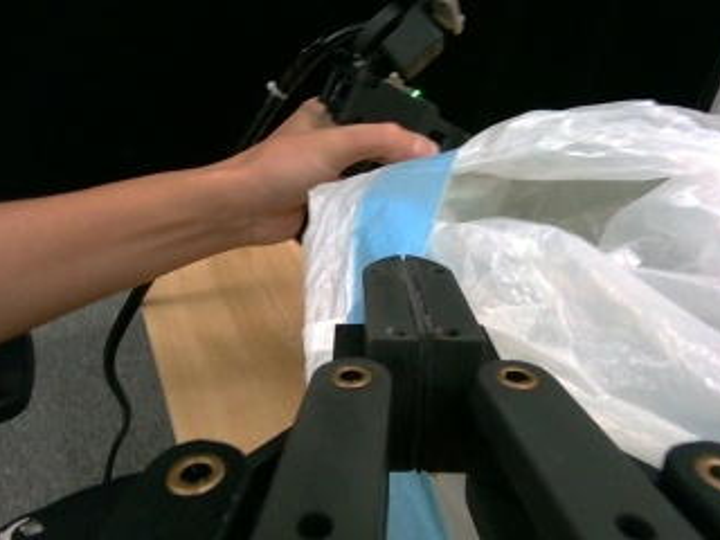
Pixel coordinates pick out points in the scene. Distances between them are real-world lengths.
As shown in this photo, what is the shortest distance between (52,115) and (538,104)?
4.404ft

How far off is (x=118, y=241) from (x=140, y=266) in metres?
0.019

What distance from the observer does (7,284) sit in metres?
0.262

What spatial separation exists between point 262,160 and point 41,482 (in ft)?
3.429

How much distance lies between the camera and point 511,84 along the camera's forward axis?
1.561 metres

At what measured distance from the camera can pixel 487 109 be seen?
1.584 m

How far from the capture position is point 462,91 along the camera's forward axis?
1.492m

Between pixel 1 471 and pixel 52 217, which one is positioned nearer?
pixel 52 217

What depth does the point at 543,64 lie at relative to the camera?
1.487m

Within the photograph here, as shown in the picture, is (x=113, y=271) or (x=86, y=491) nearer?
(x=113, y=271)

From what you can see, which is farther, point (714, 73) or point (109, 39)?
point (714, 73)

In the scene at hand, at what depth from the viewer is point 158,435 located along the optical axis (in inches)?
42.66

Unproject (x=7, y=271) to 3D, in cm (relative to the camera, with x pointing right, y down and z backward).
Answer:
(-18.8, 0.1, -26.0)

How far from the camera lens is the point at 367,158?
0.266 m

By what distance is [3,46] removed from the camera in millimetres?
896

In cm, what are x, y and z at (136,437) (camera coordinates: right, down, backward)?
(-49.3, 37.0, -107.5)

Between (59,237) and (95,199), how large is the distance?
1.09 inches
